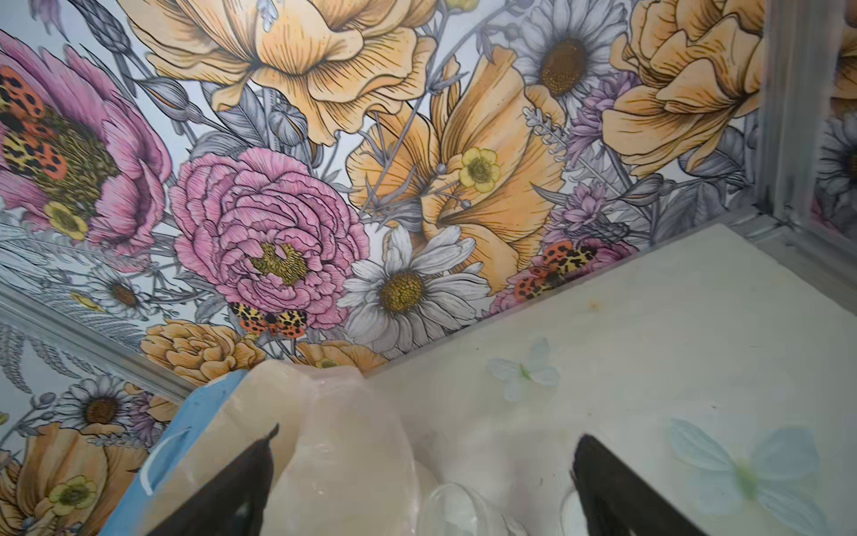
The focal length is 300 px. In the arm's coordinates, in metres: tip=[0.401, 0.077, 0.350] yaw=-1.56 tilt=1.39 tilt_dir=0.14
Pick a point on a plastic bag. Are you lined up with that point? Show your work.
Plastic bag: pixel (343, 488)
Spot straight below the gripper: below the image
Gap right in the image ≈ -0.152 m
Gap up in the image ≈ 0.047 m
Image right, in the arm's axes = (cos(yaw), sin(yaw)) = (cos(-1.56), sin(-1.56)) = (0.011, -1.000)
Image up, in the arm's axes = (-sin(yaw), cos(yaw)) = (1.000, 0.011)
Move = gap right × image right + gap up × image up = -0.152 × (0.011, -1.000) + 0.047 × (1.000, 0.011) = (0.045, 0.153) m
Goal = tip + move = (0.401, 0.077) + (0.045, 0.153) = (0.446, 0.230) m
Length of the move = √(0.045² + 0.153²) = 0.159 m
Lined up (within 0.02 m)? 0.159 ≥ 0.02, so no
